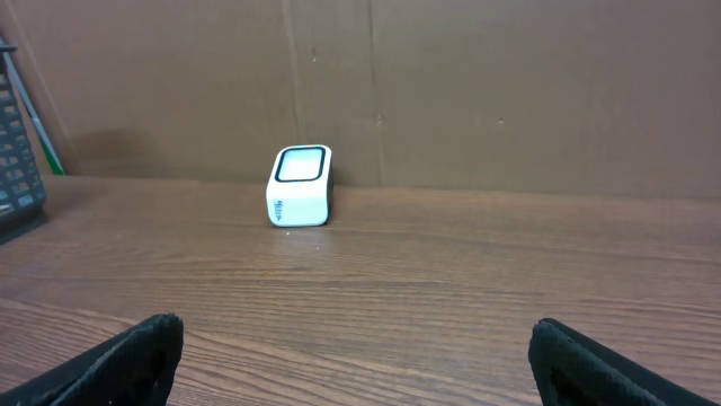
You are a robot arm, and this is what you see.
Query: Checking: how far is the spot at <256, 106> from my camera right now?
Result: Roughly 0.666 metres from the viewpoint.
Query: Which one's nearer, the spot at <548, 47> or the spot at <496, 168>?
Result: The spot at <548, 47> sits closer.
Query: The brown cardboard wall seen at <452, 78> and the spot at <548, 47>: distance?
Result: Best guess: 0.130 metres.
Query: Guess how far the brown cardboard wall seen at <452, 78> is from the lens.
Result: Its depth is about 0.543 metres.
